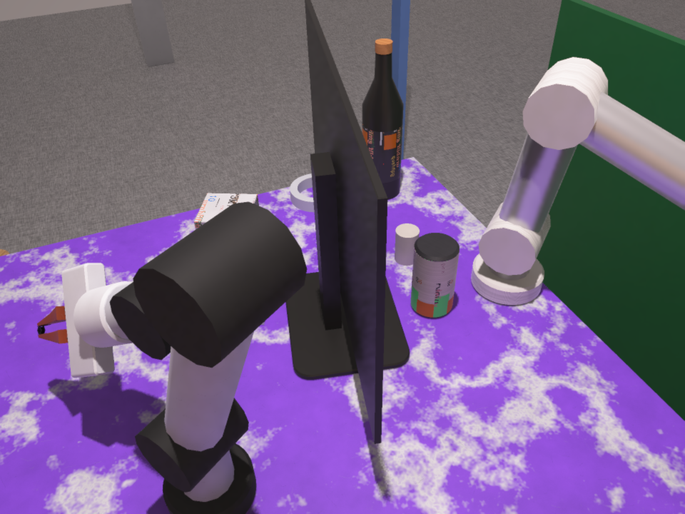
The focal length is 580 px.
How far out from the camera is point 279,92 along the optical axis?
3.291 m

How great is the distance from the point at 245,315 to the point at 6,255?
87.8 centimetres

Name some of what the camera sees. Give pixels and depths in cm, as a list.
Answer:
- monitor [344,249]: 71.5 cm
- can [434,274]: 84.0 cm

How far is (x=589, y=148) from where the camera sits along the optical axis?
0.733 meters

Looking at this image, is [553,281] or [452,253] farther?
[553,281]

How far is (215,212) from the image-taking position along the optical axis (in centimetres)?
79.5

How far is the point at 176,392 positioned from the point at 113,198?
2.211m

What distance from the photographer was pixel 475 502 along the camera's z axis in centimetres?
67.1

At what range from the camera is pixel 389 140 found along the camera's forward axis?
3.519 feet

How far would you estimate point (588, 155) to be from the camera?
1252mm

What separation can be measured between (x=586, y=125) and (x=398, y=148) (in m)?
0.442

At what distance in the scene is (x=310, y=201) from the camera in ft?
3.661

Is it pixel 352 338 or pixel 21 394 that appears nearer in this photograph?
pixel 352 338

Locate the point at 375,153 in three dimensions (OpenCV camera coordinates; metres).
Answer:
(0.062, -0.195, 1.090)

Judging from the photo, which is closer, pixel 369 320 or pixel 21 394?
pixel 369 320

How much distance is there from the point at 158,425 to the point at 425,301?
443 millimetres

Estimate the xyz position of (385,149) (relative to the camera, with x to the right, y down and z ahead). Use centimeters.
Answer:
(8.1, -20.0, 108.2)

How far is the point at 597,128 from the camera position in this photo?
0.706m
